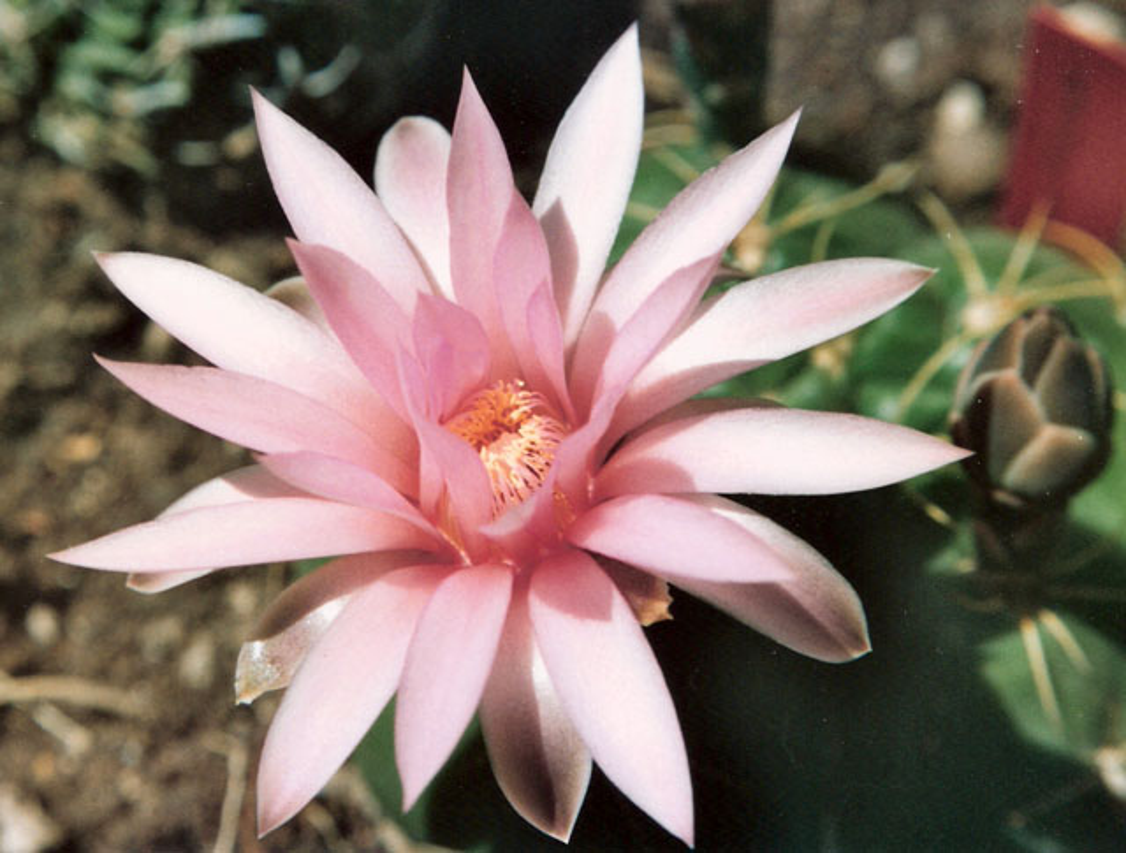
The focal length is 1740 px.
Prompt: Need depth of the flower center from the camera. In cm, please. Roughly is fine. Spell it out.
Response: thirteen centimetres

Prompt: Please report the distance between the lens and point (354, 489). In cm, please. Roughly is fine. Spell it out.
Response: eleven centimetres

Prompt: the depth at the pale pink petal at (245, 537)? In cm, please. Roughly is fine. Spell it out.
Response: eleven centimetres

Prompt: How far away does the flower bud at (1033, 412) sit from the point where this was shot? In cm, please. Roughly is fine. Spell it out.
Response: thirteen centimetres

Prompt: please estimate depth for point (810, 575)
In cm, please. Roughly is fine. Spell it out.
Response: eleven centimetres

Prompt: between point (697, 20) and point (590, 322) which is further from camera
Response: point (697, 20)

